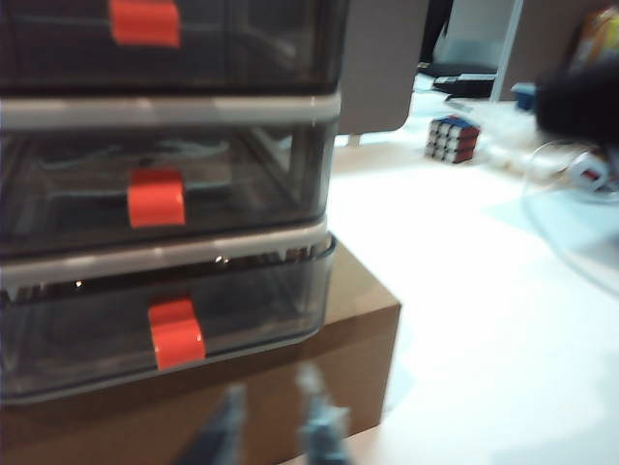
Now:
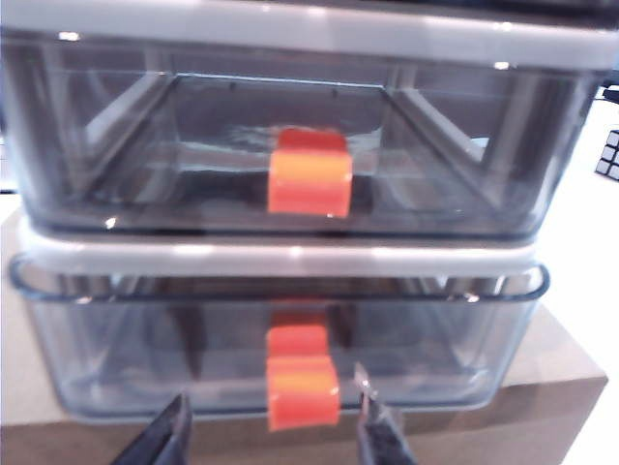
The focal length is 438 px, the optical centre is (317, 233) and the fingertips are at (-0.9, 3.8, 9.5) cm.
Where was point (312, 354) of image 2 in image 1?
[182, 319]
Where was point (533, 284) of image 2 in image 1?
[327, 247]
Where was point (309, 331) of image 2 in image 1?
[179, 304]
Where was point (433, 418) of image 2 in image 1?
[285, 351]
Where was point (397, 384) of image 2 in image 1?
[254, 332]
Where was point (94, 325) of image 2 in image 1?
[5, 331]
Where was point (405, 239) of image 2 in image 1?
[237, 231]
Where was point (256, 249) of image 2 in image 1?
[128, 253]
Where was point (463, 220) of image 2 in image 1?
[276, 213]
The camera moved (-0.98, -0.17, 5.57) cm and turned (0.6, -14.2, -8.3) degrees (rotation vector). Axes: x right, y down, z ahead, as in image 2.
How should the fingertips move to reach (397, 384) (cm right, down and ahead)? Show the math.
Same point in image 1: (254, 332)
Lens distortion: small
Corrected for the turn = (254, 332) rotated by (-0.6, 14.2, 8.3) degrees = (349, 334)
Parallax in y = 334 - 384 = -50 px
Pixels from centre = 334 - 233 = 101 px
Depth = (focal length × move down - pixels from centre × move ahead) / parallax = (438 × (-0.17) - 101 × 5.57) / (-50) = (-74.46 - 562.57) / (-50) = -637.03 / (-50) = 12.7 cm
Right of the camera = (x - centre x) × depth / focal length = (397 - 317) × 12.7 / 438 = 2.3 cm
Down from the camera = (y - centre y) × depth / focal length = (384 - 233) × 12.7 / 438 = 4.4 cm
From the fingertips = (right, down, depth) - fingertips = (2.3, 4.4, 12.7) - (-0.9, 3.8, 9.5) = (3.2, 0.6, 3.2) cm
If I closed now, would that point be between the fingertips? no
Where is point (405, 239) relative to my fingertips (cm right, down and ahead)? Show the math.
Same point in image 1: (237, 231)
Lens distortion: small
Corrected for the turn = (237, 231) rotated by (-0.6, 14.2, 8.3) degrees = (347, 232)
Parallax in x = 347 - 405 = -58 px
Pixels from centre = 347 - 317 = 30 px
Depth = (focal length × move right - pixels from centre × move ahead) / parallax = (438 × (-0.98) - 30 × 5.57) / (-58) = (-429.24 - 167.1) / (-58) = -596.34 / (-58) = 10.3 cm
Right of the camera = (x - centre x) × depth / focal length = (405 - 317) × 10.3 / 438 = 2.1 cm
Down from the camera = (y - centre y) × depth / focal length = (239 - 233) × 10.3 / 438 = 0.1 cm
From the fingertips = (right, down, depth) - fingertips = (2.1, 0.1, 10.3) - (-0.9, 3.8, 9.5) = (3.0, -3.7, 0.8) cm
If I closed now, would that point be between the fingertips? no
